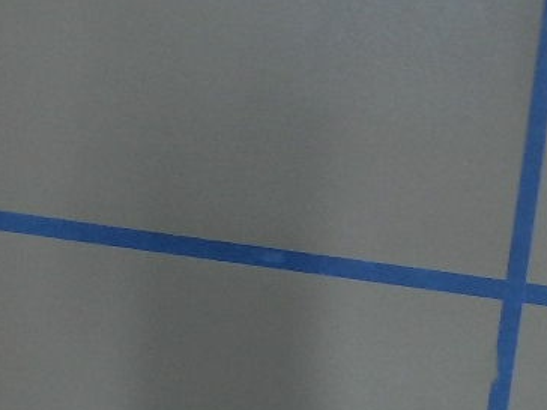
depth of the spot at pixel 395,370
33.7 centimeters
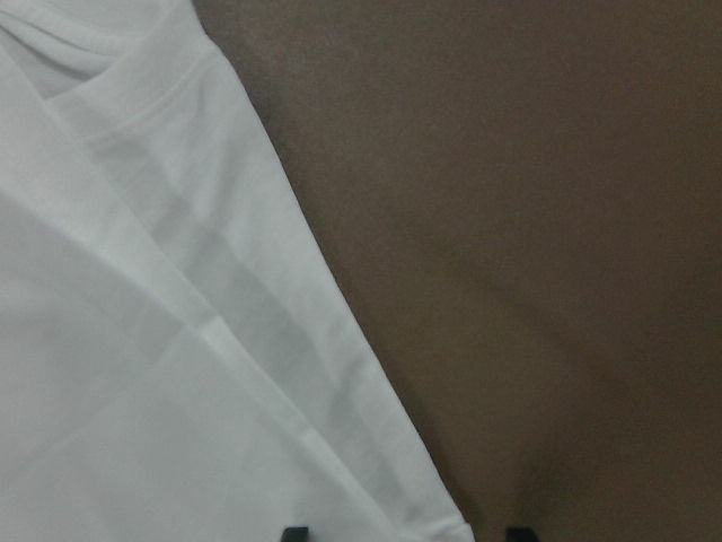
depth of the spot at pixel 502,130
17.3 centimeters
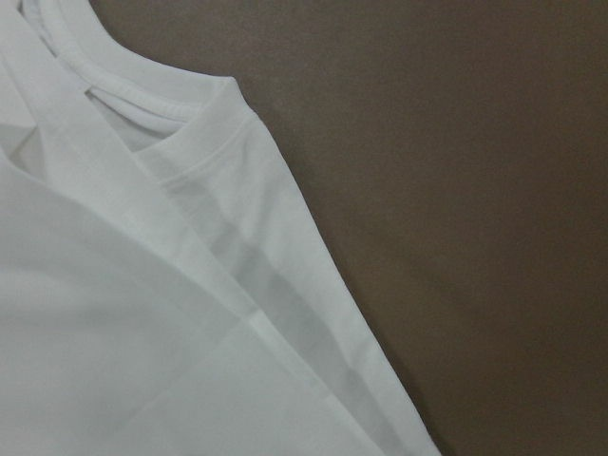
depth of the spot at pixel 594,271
18.0 centimeters
